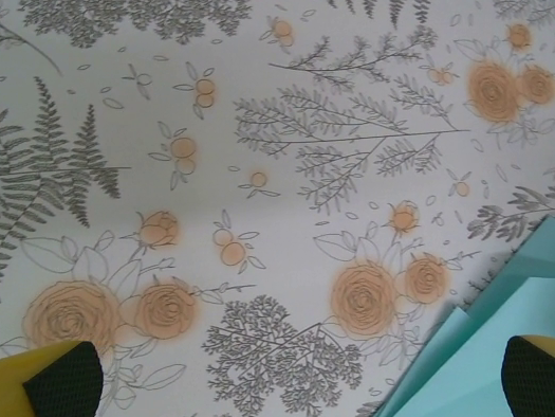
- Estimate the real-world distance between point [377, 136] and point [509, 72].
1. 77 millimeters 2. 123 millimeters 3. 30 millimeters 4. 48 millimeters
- 2
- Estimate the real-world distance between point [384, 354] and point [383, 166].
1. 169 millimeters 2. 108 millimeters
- 2
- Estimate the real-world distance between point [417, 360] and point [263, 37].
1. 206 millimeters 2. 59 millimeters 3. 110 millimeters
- 1
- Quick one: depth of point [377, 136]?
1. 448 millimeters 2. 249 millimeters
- 2
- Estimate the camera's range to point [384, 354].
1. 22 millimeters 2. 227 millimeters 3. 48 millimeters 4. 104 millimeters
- 2
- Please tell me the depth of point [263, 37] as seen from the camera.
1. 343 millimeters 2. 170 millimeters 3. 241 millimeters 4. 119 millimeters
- 3
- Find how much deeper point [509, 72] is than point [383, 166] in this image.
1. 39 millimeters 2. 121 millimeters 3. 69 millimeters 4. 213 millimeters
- 1
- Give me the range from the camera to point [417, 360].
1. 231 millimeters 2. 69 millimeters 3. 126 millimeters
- 1
